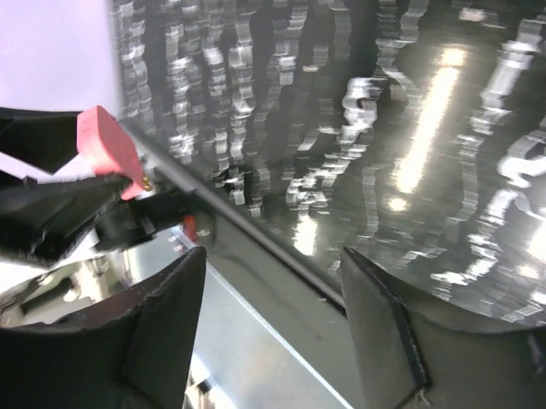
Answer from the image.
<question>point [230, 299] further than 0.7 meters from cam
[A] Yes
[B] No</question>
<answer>B</answer>
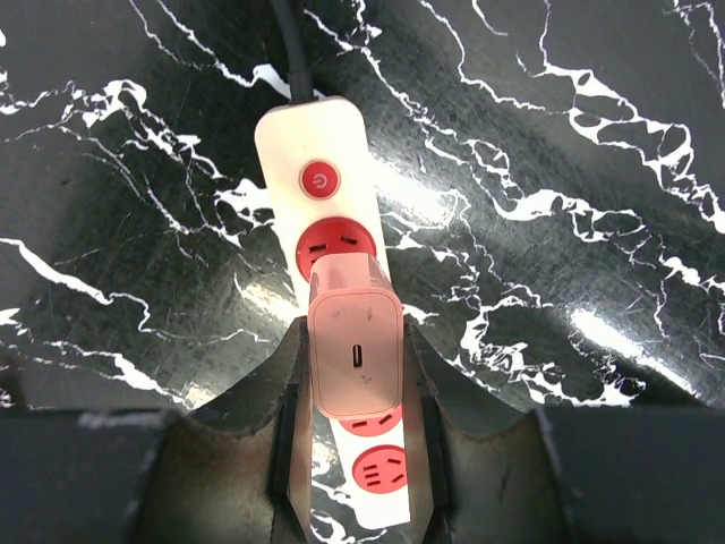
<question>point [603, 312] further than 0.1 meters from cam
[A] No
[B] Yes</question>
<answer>B</answer>
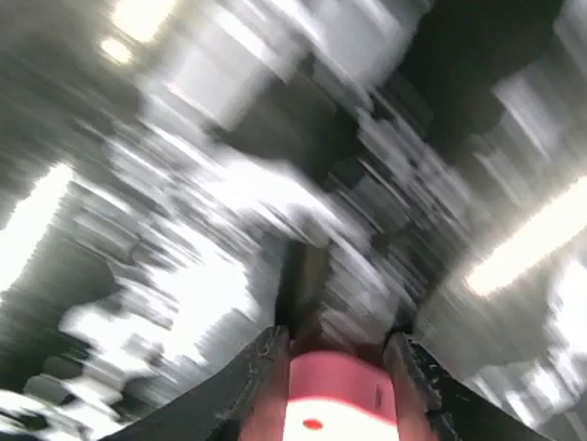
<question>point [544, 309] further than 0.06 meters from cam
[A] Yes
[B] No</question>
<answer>A</answer>
